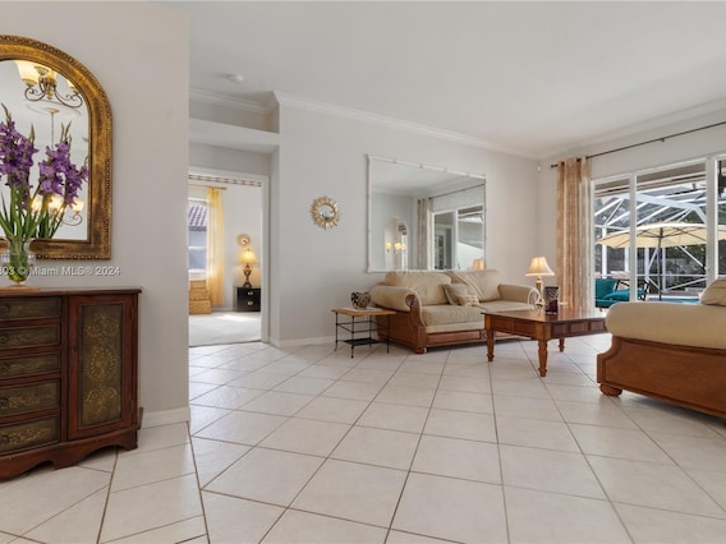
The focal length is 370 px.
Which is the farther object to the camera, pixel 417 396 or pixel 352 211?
pixel 352 211

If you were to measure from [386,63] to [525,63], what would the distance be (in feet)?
4.59

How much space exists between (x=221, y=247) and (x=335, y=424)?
287 inches

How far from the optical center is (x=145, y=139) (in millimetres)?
2265

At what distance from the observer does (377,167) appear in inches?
201

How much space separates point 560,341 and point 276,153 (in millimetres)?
4031

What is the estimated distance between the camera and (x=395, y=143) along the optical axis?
5251mm

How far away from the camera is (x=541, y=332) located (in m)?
3.30

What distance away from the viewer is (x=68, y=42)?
6.88 ft

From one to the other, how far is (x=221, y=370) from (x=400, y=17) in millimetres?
3452

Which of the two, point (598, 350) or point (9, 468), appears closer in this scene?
point (9, 468)

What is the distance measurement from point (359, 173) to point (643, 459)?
13.5 ft

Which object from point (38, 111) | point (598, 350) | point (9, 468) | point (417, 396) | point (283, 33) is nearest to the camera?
point (9, 468)

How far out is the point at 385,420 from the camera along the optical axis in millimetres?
2300

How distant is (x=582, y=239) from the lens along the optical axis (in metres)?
5.86

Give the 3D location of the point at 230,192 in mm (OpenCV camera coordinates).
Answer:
(-3116, -1883, 8804)

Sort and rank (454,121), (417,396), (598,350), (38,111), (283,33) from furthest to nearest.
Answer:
(454,121), (598,350), (283,33), (417,396), (38,111)

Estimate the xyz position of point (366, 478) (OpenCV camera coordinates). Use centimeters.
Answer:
(1, 92, 166)

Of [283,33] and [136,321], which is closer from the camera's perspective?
[136,321]

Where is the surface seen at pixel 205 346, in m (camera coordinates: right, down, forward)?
(-1.94, 0.92, 4.58)

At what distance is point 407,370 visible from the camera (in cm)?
346

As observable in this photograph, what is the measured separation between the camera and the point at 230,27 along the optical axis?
10.5 ft

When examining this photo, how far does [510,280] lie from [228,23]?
5374mm
